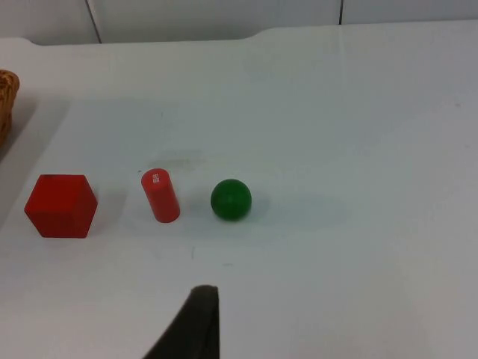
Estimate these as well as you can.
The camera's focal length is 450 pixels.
will need to grip the red cube, how wide is it
A. 47 mm
B. 174 mm
C. 73 mm
D. 112 mm
C
Checking: how far is the red cube from my camera right now?
A. 241 mm
B. 456 mm
B
